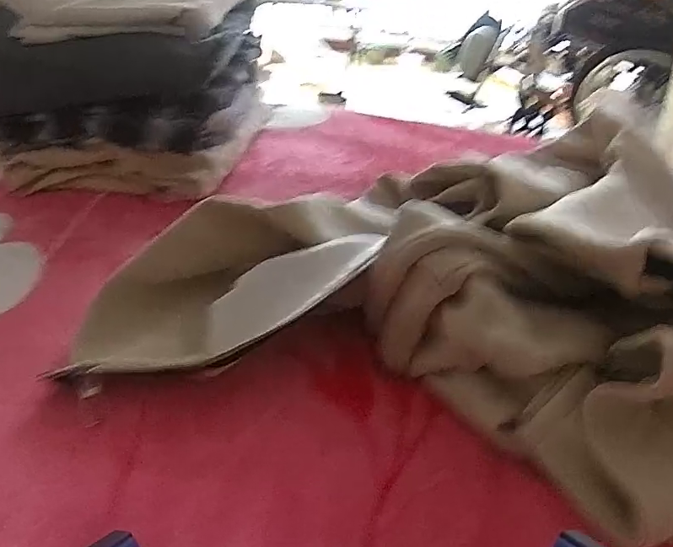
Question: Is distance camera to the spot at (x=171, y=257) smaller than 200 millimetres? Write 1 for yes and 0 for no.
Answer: 0

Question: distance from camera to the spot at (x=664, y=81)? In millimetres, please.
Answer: roughly 1793 millimetres

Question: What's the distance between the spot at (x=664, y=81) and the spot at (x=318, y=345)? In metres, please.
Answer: roughly 1.883 metres

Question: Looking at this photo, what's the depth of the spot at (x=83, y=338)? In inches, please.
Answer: roughly 14.9 inches

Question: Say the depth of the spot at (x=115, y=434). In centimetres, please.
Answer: roughly 32.3 centimetres

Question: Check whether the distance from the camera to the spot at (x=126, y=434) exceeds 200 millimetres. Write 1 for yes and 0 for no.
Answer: 1

